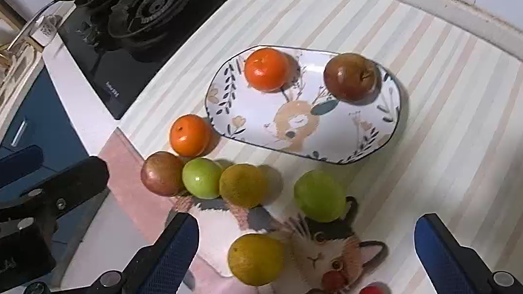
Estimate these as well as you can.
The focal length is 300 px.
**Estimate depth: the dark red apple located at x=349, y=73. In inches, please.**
14.0 in from the camera.

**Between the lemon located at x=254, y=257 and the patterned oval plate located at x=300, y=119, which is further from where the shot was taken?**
Probably the patterned oval plate.

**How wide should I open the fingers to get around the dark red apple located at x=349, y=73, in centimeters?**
About 6.9 cm, judging by the image.

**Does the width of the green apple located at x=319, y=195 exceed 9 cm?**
No

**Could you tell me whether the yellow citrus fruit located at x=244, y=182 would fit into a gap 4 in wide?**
Yes

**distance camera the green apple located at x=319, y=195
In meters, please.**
Approximately 0.319 m.

